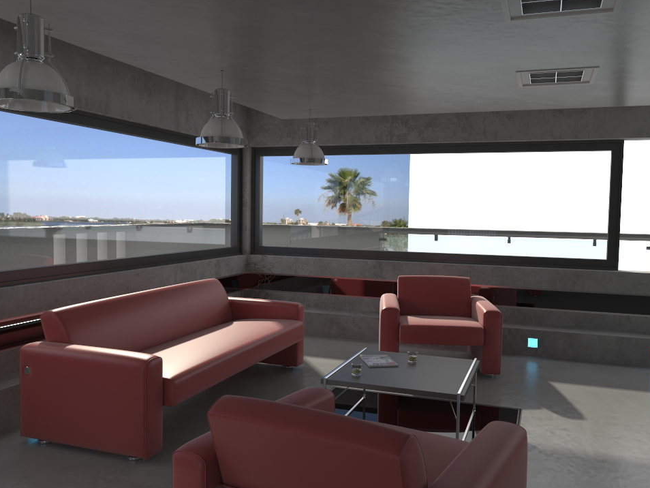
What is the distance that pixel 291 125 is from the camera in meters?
8.09

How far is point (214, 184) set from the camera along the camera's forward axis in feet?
25.7

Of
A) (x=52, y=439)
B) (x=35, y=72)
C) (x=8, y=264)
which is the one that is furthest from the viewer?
(x=8, y=264)

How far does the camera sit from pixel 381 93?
17.5ft

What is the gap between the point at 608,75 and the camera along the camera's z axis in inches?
176

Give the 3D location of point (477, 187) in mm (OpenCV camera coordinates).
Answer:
(1888, -705, 7479)

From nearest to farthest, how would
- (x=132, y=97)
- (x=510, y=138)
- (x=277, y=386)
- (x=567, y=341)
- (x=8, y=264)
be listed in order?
(x=8, y=264) → (x=277, y=386) → (x=132, y=97) → (x=567, y=341) → (x=510, y=138)

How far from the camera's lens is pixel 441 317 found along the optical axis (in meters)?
6.33

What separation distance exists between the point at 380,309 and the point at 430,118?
269cm

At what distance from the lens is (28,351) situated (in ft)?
13.2

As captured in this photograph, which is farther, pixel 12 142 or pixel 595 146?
pixel 595 146

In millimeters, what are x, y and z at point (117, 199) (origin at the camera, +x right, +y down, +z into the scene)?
(-2078, -447, 6073)

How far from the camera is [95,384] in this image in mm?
3841

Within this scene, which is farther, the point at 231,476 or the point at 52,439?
the point at 52,439

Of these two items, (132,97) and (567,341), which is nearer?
(132,97)

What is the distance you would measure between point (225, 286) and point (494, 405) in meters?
4.02

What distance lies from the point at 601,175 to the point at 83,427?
601 centimetres

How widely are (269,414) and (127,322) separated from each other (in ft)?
9.47

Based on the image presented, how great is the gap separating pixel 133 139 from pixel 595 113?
5.09 metres

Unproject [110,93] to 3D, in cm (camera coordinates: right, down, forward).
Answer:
(-202, -142, 571)

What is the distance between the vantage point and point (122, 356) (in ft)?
12.5

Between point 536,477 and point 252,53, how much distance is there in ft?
10.7

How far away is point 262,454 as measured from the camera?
86.9 inches
